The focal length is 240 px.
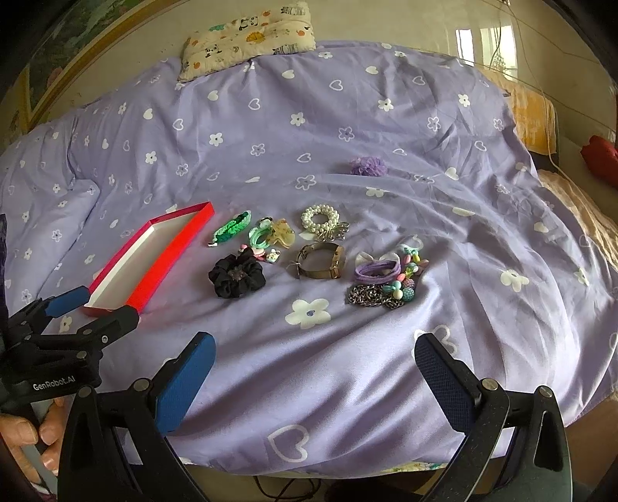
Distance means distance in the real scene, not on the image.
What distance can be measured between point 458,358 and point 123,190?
3.161ft

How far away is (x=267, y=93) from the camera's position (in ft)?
1.79

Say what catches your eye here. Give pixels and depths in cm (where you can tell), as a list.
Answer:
- black scrunchie (236, 276): 26.8 cm
- green braided bracelet (229, 227)
- patterned pillow (247, 34)
- metal watch (321, 260): 28.7 cm
- pearl bracelet (318, 217)
- purple scrunchie (367, 166): 43.4 cm

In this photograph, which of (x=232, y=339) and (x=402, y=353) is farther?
(x=232, y=339)

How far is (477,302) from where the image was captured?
197 millimetres

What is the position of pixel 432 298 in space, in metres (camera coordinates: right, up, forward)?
(0.114, -0.033, 0.207)

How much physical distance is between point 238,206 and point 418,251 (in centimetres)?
33.8

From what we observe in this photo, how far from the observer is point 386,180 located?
41.6 cm

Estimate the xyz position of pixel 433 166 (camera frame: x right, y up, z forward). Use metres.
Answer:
(0.295, 0.242, 0.499)

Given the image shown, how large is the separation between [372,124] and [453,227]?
0.39 meters

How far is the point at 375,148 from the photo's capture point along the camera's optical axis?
54.6 centimetres

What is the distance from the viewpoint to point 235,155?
0.59 m

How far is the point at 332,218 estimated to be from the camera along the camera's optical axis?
13.40 inches

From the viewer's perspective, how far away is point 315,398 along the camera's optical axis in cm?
15.3

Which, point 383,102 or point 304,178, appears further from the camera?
point 383,102

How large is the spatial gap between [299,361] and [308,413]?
0.04 metres

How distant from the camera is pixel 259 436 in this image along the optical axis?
14.8 centimetres

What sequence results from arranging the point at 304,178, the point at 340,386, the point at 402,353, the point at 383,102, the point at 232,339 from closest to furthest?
the point at 340,386 → the point at 402,353 → the point at 232,339 → the point at 304,178 → the point at 383,102
